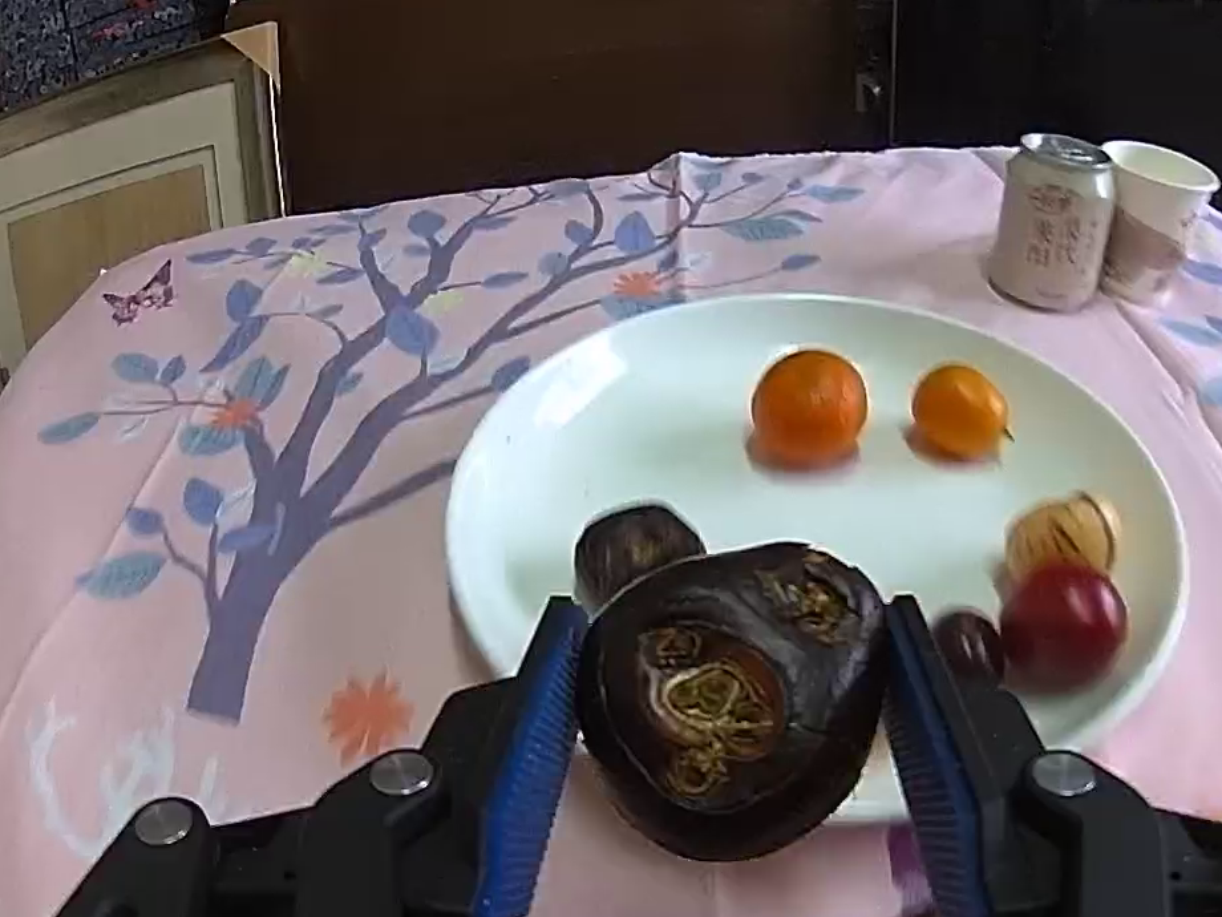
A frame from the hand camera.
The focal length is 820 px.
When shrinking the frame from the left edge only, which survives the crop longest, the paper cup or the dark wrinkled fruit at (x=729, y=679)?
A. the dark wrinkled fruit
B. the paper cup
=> B. the paper cup
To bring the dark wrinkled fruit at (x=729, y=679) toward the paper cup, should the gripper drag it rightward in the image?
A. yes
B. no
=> A. yes
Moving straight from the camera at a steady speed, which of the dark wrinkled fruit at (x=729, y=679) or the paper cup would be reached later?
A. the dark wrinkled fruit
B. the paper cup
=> B. the paper cup
